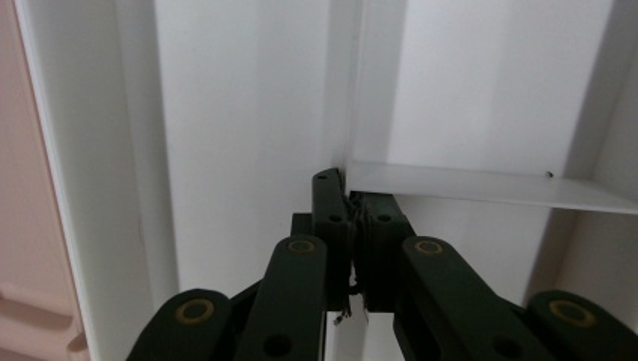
With the white divider @ (480,187) set to zero depth, the surface at (595,181) sits at 0.024 metres.
With the surface at (364,100) set to zero depth, the surface at (184,286) sits at 0.050 metres.
The camera sees the surface at (297,118) at a depth of 0.160 metres.
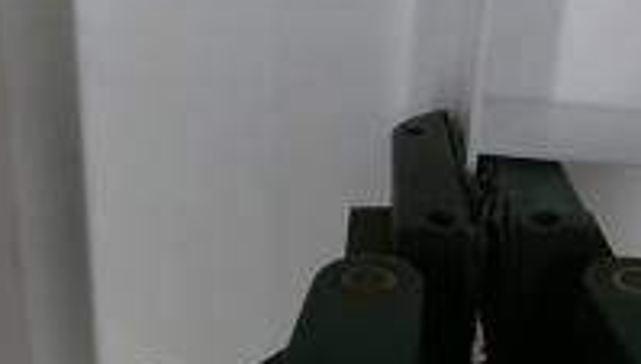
With the surface at (420,262) set to zero depth, the surface at (20,37) sits at 0.092 metres.
With the surface at (487,291) set to zero depth, the surface at (17,78) sits at 0.090 metres.
The camera sees the surface at (220,223) at a depth of 0.185 metres.
